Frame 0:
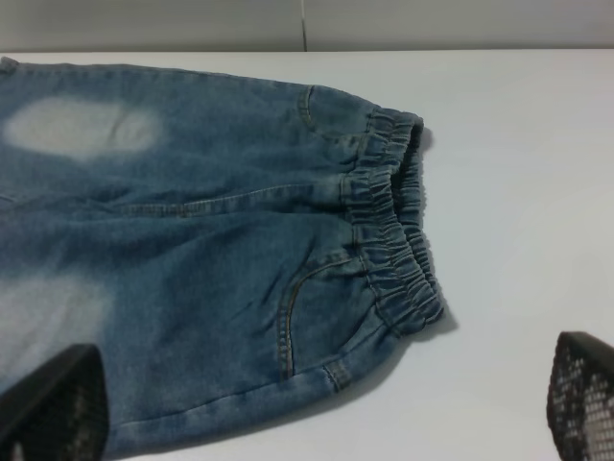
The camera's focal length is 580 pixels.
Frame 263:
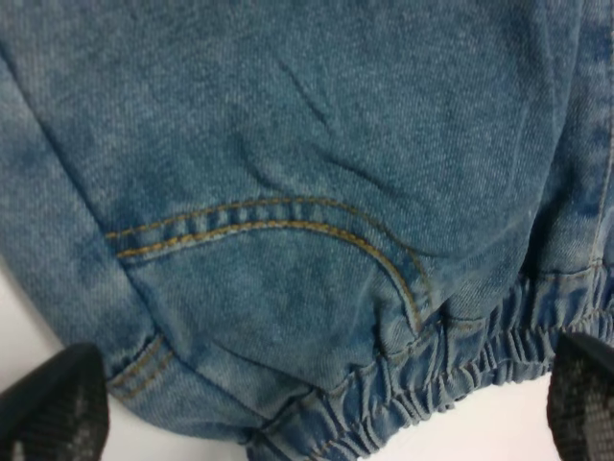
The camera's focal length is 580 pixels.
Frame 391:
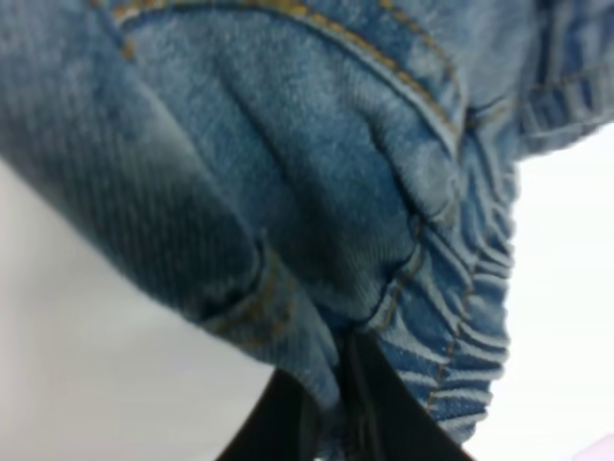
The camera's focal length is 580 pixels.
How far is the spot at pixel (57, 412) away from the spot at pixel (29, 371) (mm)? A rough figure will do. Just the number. 19
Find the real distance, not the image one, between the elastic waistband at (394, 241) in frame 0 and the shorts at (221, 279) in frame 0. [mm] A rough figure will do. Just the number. 137
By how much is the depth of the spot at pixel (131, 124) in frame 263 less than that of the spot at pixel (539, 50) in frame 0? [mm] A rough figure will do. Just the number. 499
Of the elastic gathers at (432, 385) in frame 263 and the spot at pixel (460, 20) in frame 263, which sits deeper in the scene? elastic gathers at (432, 385) in frame 263
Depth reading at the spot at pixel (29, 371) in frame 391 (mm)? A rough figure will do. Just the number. 168
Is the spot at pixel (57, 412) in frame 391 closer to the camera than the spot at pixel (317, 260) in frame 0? yes
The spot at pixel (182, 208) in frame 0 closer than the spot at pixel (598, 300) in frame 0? no
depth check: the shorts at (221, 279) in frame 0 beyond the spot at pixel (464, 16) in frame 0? no
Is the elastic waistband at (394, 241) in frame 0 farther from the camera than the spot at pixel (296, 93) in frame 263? yes
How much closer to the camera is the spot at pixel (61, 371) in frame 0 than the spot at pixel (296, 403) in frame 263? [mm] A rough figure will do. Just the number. 100
